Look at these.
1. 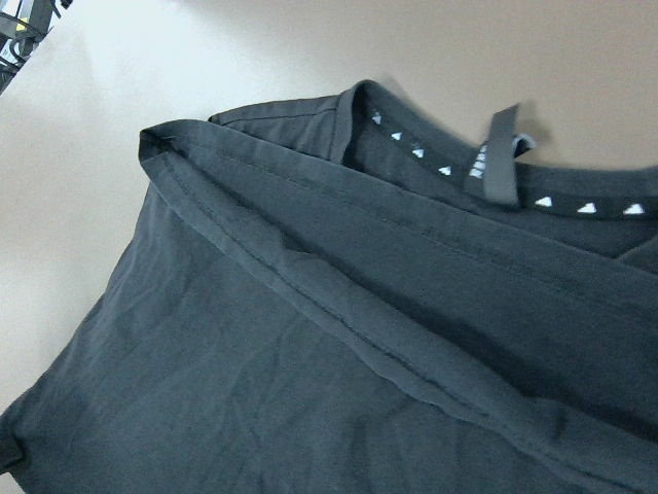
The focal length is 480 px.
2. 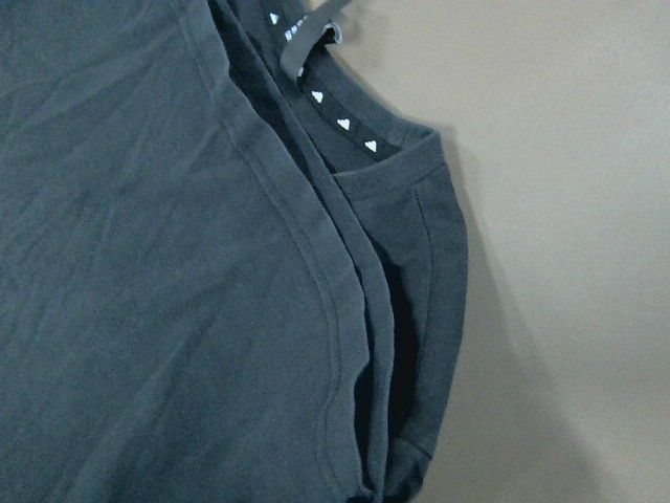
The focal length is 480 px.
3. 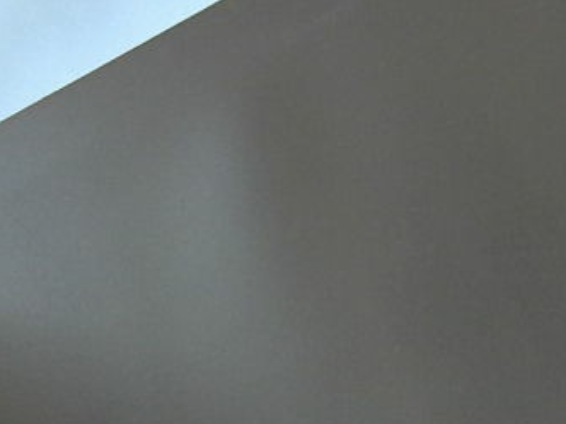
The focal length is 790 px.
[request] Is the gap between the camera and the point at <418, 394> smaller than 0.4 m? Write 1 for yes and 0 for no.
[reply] 1
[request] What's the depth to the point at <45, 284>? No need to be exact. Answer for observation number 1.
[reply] about 0.52 m
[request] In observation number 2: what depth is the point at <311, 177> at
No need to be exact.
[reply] about 0.25 m
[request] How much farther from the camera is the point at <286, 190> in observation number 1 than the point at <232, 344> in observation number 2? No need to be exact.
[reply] 0.07 m
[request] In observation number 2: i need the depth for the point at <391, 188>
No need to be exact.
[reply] about 0.24 m
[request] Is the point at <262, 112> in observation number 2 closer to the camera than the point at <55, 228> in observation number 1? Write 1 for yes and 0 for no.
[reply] 1
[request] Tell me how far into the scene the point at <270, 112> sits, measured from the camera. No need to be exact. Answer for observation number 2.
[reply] about 0.27 m
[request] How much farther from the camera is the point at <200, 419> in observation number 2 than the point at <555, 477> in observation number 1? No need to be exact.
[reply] 0.04 m
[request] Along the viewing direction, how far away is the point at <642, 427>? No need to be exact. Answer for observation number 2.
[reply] about 0.19 m
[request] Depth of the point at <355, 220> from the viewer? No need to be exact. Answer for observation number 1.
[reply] about 0.29 m
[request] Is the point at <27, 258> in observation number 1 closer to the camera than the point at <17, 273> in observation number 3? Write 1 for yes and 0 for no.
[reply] 0
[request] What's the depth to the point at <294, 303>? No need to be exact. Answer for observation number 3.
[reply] about 0.28 m
